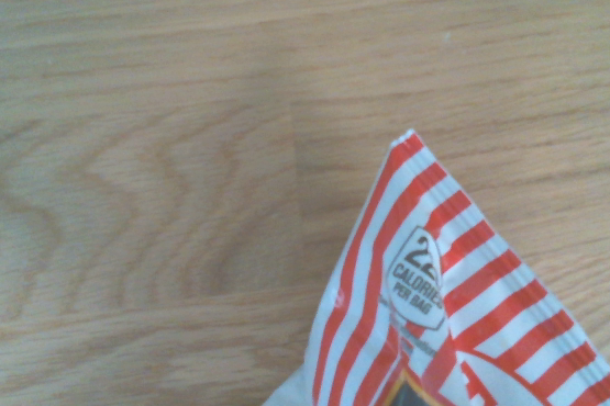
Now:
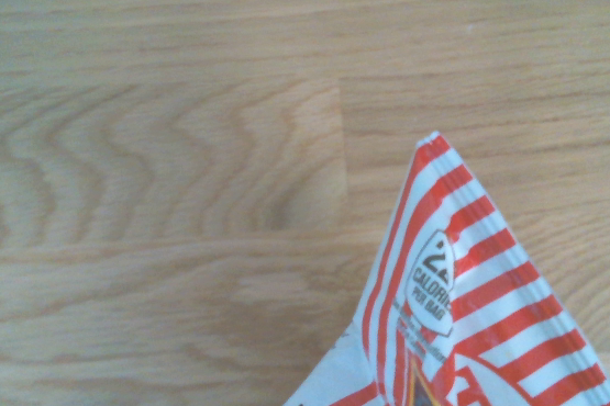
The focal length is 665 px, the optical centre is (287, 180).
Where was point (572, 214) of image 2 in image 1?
[569, 255]
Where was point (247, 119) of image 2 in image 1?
[178, 157]
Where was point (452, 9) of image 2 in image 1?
[425, 14]
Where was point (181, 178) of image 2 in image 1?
[96, 235]
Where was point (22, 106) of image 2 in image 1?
out of view
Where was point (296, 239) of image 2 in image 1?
[243, 303]
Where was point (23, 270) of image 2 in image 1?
out of view
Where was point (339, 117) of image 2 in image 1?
[291, 151]
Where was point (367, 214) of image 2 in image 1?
[329, 268]
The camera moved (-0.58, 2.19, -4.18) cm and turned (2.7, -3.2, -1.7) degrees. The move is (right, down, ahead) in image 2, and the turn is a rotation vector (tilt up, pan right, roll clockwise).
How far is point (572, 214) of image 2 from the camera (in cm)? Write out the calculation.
In image 1: (569, 255)
Lens distortion: small
Without the rotation = (569, 255) rotated by (-2.7, 3.2, 1.7) degrees = (613, 298)
Disparity in y = 298 − 214 = 84 px
Pixels from centre = 298 − 180 = 118 px
Depth = (focal length × move down − pixels from centre × move ahead) / disparity = (665 × 2.19 − 118 × (-4.18)) / 84 = (1456.35 − (-493.24)) / 84 = 1949.59 / 84 = 23.2 cm
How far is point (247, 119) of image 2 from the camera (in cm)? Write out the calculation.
In image 1: (178, 157)
Lens distortion: small
Without the rotation = (178, 157) rotated by (-2.7, 3.2, 1.7) degrees = (216, 186)
Disparity in y = 186 − 119 = 67 px
Pixels from centre = 186 − 180 = 6 px
Depth = (focal length × move down − pixels from centre × move ahead) / disparity = (665 × 2.19 − 6 × (-4.18)) / 67 = (1456.35 − (-25.08)) / 67 = 1481.43 / 67 = 22.1 cm
